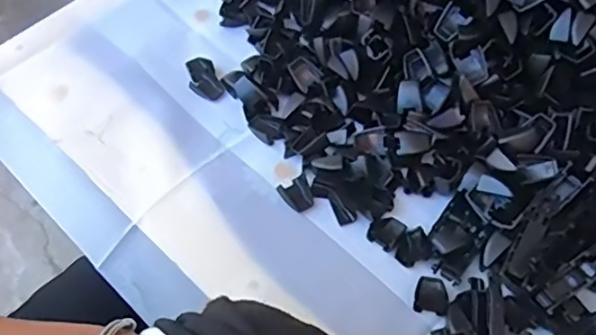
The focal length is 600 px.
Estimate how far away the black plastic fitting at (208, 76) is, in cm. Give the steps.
Opposite edges: (191, 59), (217, 100)
True size ≈ 3.7 cm
Size in pixels = √((217 − 191)² + (100 − 59)²) = 49 px
Depth = focal length × true size ÷ size in pixels = 600 × 3.7 ÷ 49 = 45.3 cm
